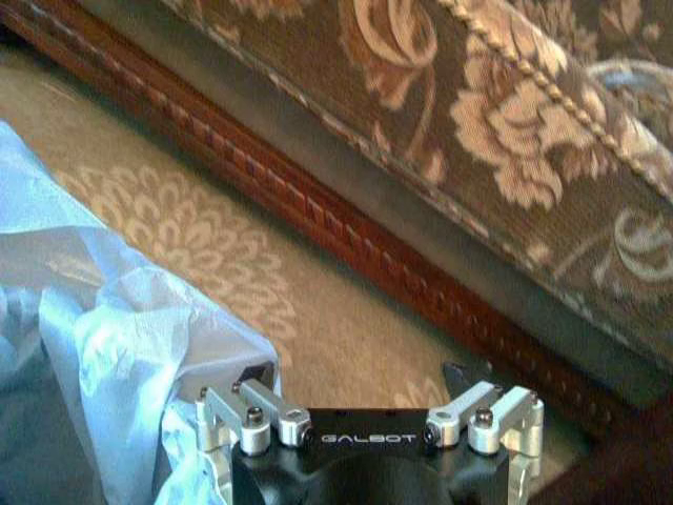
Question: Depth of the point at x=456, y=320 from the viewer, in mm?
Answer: about 675 mm

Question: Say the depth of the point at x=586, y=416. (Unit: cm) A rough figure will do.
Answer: about 73 cm

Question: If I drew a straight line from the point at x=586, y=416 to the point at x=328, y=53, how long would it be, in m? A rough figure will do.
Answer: about 0.76 m

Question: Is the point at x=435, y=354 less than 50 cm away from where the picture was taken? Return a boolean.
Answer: false

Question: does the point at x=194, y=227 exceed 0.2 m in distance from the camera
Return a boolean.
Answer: true

